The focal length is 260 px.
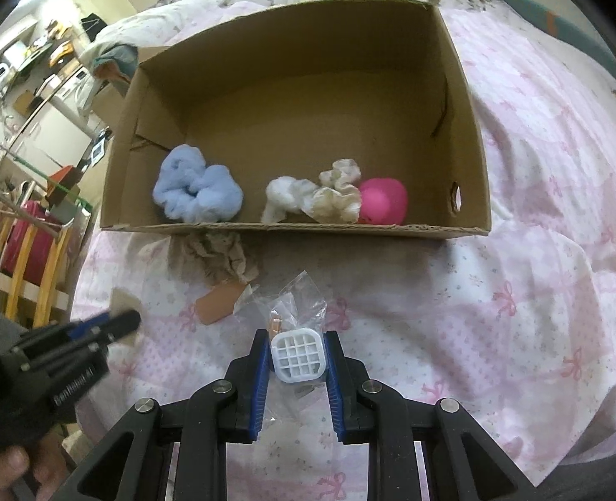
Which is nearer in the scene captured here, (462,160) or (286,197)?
(462,160)

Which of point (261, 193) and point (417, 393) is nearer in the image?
point (417, 393)

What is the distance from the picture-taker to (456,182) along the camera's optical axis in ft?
0.49

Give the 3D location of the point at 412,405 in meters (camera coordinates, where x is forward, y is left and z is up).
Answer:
(0.067, -0.035, -0.049)

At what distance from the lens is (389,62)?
0.629 feet

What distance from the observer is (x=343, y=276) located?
0.18 meters

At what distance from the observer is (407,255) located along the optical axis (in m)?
0.18

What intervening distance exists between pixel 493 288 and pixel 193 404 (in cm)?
18.9

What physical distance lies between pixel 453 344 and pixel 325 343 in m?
0.10

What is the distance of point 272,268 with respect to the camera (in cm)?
20.1

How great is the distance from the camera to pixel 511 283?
0.14 meters

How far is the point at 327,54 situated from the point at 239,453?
344mm

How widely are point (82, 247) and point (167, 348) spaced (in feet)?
4.94

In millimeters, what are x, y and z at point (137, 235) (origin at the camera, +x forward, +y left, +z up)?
(248, 194, 21)

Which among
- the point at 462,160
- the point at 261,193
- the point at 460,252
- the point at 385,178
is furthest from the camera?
the point at 261,193

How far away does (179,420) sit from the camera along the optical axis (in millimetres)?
59

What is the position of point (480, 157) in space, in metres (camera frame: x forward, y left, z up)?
(0.107, -0.090, 0.051)

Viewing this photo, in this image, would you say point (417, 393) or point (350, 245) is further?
point (350, 245)

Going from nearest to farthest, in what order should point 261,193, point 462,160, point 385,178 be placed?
1. point 462,160
2. point 385,178
3. point 261,193

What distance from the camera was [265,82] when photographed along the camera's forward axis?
0.24 meters

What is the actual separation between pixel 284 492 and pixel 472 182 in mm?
235

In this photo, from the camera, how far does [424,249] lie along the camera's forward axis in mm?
176

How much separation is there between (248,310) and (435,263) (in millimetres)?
130
